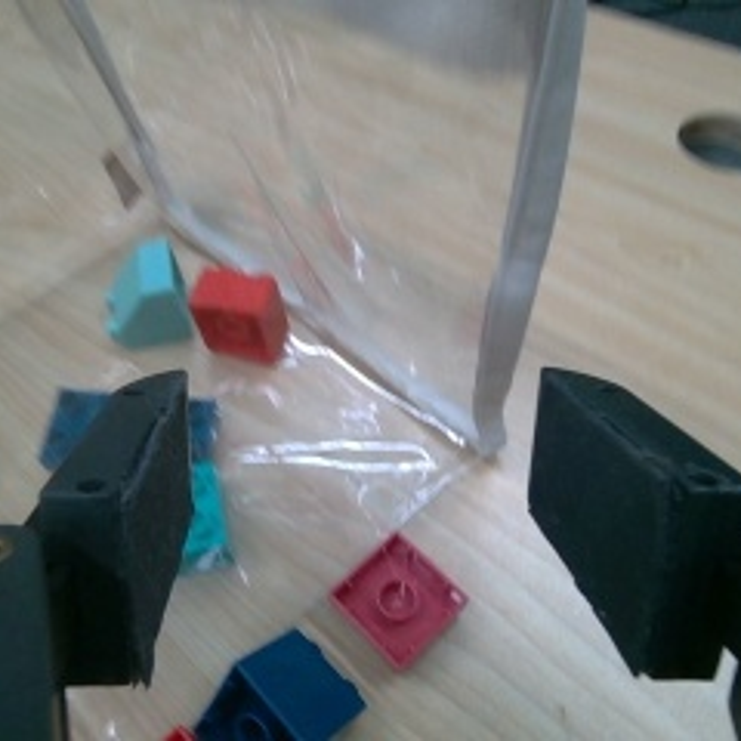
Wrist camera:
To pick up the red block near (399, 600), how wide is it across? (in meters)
The red block near (399, 600): about 0.03m.
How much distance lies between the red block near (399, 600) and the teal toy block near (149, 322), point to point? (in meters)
About 0.15m, straight-line.
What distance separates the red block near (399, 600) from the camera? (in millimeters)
It's about 214mm away.
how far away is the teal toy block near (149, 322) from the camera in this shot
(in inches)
The teal toy block near (149, 322) sits about 11in away.
